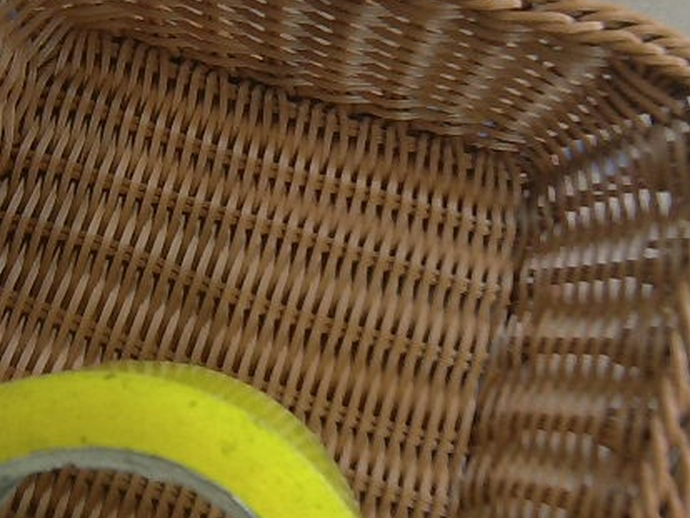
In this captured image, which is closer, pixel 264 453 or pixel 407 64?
pixel 264 453

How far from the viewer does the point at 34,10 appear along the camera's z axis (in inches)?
9.65

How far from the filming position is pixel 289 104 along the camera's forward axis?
0.872 ft

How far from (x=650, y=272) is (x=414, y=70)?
0.094 metres

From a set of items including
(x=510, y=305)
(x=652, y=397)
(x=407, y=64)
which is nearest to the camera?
(x=652, y=397)

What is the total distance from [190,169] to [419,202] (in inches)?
3.11

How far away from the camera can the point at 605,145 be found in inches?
9.88

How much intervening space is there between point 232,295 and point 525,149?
11.3 cm

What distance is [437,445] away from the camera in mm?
261

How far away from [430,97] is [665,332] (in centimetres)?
10.3

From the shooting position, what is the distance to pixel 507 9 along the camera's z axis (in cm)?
22.1

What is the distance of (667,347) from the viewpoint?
214mm

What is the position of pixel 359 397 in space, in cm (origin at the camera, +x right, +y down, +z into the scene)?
(0.4, 4.5, 25.9)

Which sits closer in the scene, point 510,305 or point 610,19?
point 610,19

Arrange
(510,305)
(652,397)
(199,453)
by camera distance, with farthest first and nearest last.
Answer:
(510,305) > (652,397) > (199,453)

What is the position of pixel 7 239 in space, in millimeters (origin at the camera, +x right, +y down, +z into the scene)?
(-111, -6, 249)

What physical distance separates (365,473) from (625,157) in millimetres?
129

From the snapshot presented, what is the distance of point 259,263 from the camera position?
0.856 ft

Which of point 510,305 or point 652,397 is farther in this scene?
point 510,305

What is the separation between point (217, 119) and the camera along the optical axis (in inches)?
10.38

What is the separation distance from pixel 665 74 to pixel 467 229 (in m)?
0.079

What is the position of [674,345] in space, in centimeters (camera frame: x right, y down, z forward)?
(8.7, 2.3, 21.2)

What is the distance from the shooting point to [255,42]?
0.823 ft
